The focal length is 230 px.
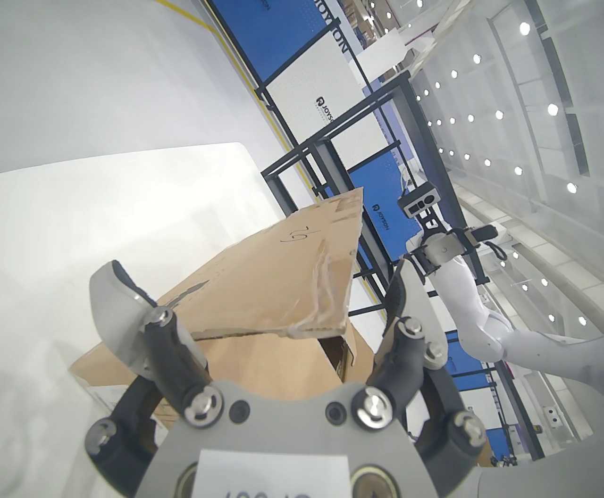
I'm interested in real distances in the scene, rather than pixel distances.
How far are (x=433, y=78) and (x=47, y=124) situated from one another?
6.219m

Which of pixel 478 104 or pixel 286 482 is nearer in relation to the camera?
pixel 286 482

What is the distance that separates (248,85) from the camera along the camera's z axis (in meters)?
2.643

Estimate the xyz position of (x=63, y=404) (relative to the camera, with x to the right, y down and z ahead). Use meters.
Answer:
(-0.216, 0.146, 0.195)

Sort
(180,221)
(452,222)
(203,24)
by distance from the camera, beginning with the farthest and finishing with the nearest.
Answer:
1. (203,24)
2. (452,222)
3. (180,221)

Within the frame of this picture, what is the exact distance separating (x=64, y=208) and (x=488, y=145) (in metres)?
6.458

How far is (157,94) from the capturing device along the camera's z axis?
4.481ft

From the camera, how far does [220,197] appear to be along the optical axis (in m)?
0.501

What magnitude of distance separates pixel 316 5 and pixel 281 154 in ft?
5.023

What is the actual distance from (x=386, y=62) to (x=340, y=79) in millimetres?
2063

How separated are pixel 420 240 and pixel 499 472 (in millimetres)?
499

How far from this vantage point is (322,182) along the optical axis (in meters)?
3.124

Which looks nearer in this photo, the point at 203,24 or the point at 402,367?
the point at 402,367

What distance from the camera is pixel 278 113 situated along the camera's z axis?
2.773 m

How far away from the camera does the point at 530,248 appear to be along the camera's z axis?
13.253 ft

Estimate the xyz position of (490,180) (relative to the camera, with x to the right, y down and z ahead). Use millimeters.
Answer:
(4572, -1637, 4872)

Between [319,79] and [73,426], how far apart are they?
10.308ft

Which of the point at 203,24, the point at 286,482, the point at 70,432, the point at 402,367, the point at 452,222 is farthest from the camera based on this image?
the point at 203,24

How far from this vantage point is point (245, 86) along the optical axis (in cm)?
254.4

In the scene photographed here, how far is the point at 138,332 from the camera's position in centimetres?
7.6

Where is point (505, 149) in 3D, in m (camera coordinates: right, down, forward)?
(4.231, -2.017, 4.109)

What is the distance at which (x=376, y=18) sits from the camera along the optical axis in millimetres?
3752
